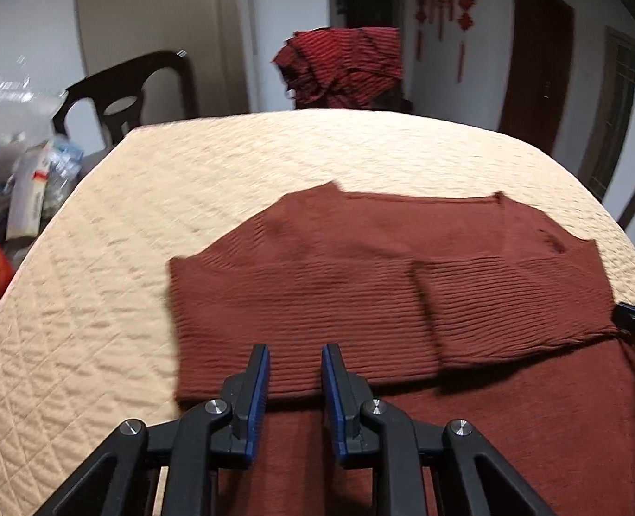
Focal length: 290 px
Q1. Depth reading at the rust-red ribbed sweater at <390, 291>?
[A] 29.7 cm
[B] 15.6 cm
A1. B

Q2. Tell me how far into the scene the red checked cloth at <344, 69> sits, measured from the camera.
[A] 83.3 cm
[B] 16.7 cm
[C] 48.7 cm
[D] 28.5 cm
A2. A

Q3. Given point <323, 251> and the quilted cream table cover at <228, 180>, return the one farther from the camera.
[A] the quilted cream table cover at <228, 180>
[B] point <323, 251>
A3. A

Q4. Give me the depth of point <212, 78>.
[A] 77.3 cm
[B] 40.5 cm
[C] 281.8 cm
[D] 147.6 cm
A4. A

Q5. Depth reading at point <437, 196>?
[A] 26.0 cm
[B] 16.8 cm
A5. A

Q6. Do you think point <174, 436> or point <487, 210> is closer to the camera?
[A] point <487, 210>
[B] point <174, 436>
A6. B

Q7. How far back from the lens is point <186, 276>?
[A] 26.4 cm
[B] 46.4 cm
[C] 15.0 cm
[D] 8.6 cm
A7. C

Q8. Distance of point <312, 190> from the lens?
[A] 15.6 cm
[B] 22.8 cm
A8. B

